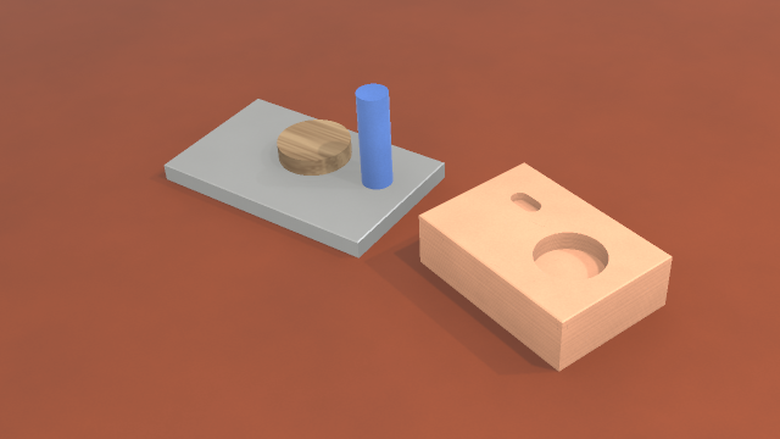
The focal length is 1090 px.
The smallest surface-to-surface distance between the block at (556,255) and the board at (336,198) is 22 mm.
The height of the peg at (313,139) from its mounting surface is 8 mm.
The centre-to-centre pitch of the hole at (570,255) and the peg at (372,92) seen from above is 104 mm.
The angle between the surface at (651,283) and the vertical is 0 deg.
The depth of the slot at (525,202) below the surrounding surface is 4 mm.
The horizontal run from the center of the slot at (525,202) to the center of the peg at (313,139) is 107 mm.
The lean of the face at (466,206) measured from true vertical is 90 deg.
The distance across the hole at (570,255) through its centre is 28 mm.
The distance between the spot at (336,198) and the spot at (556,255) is 101 mm.
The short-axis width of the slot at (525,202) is 8 mm.
